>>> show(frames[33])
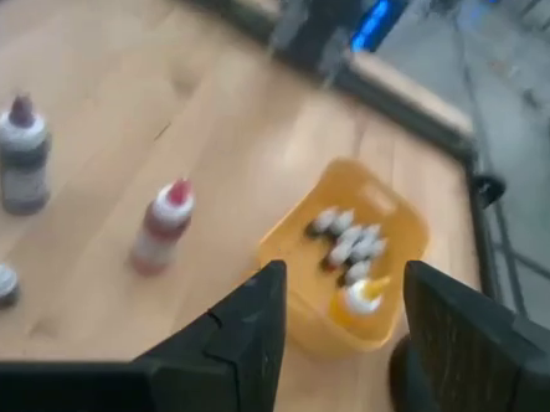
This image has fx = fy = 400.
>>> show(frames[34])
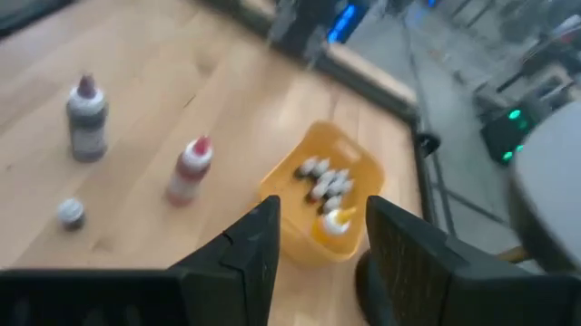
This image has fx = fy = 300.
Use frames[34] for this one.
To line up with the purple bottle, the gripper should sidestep left.
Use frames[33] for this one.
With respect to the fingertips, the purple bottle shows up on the left side of the frame.
